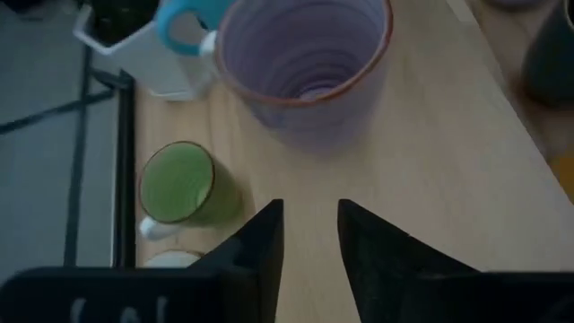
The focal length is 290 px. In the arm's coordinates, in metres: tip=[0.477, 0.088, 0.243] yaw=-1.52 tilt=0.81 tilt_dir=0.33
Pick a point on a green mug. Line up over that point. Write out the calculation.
Green mug: pixel (184, 183)
Going straight down, the gripper lands at: (344, 247)
Error right in the picture ≈ -0.160 m
Error up in the picture ≈ 0.076 m
Picture right, in the arm's axes = (cos(yaw), sin(yaw)) = (cos(-1.52), sin(-1.52)) = (0.051, -0.999)
Picture up, in the arm's axes = (-sin(yaw), cos(yaw)) = (0.999, 0.051)
Move = error right × picture right + error up × picture up = -0.160 × (0.051, -0.999) + 0.076 × (0.999, 0.051) = (0.068, 0.164) m
New position = tip + move = (0.477, 0.088) + (0.068, 0.164) = (0.545, 0.252) m
Distance to move = √(0.068² + 0.164²) = 0.178 m
Lined up to begin with (within 0.02 m)? 0.178 ≥ 0.02, so no
